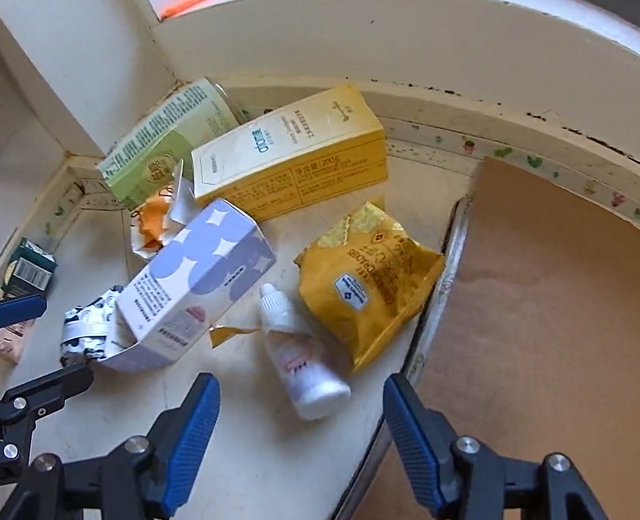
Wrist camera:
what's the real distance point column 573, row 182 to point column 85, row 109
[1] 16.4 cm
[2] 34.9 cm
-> 2
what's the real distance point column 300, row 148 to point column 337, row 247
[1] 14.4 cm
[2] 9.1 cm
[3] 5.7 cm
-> 3
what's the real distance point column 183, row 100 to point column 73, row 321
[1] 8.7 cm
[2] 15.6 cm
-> 2
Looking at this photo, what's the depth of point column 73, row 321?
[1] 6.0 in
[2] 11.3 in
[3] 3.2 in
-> 1
